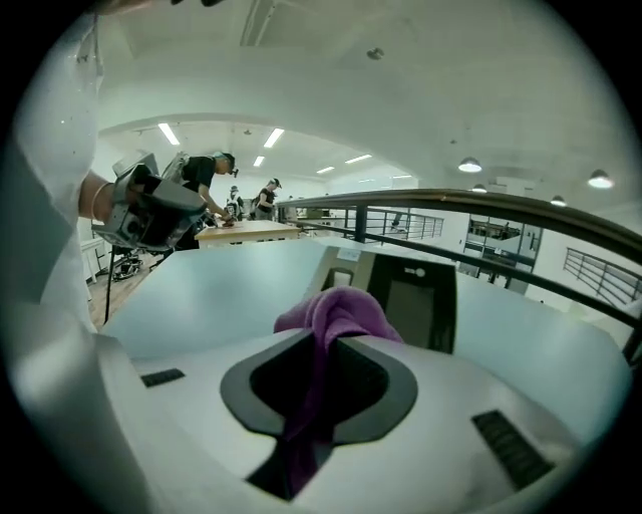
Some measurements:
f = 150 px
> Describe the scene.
A wrist camera looks over a pale table in a bright, white indoor space, with a gripper holding a purple cloth in front. A dark device lies on the table, and people stand at a wooden table in the background. Black railings run along the right side, and lights hang from the ceiling.
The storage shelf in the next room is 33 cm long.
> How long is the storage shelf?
The storage shelf is 33 cm long.
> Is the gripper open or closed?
Closed on something
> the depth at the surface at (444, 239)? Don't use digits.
Five hundred twenty-three centimetres
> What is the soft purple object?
A cloth
